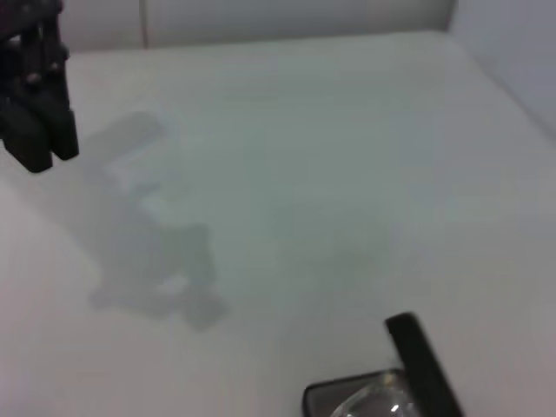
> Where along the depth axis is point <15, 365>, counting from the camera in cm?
Around 30.1 cm.
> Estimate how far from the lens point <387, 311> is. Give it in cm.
34.2 cm, roughly.
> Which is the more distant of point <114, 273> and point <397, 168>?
point <397, 168>
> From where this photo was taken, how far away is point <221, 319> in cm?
The camera is 32.9 cm from point <221, 319>.
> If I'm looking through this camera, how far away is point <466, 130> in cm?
Point <466, 130> sits about 50.3 cm away.
